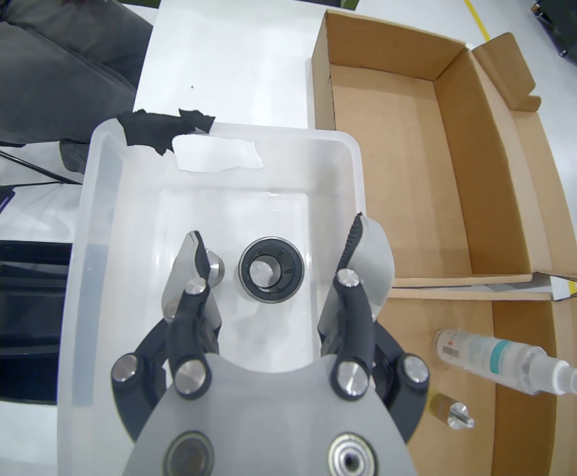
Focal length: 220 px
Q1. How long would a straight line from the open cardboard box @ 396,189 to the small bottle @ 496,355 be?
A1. ~19.8 cm

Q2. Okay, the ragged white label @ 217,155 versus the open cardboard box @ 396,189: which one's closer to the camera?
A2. The ragged white label

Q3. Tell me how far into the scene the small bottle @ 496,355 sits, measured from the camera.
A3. ~17.0 cm

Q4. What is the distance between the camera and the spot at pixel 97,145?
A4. ~14.3 cm

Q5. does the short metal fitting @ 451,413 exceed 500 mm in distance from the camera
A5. No

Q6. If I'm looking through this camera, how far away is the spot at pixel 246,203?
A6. ~24.8 cm

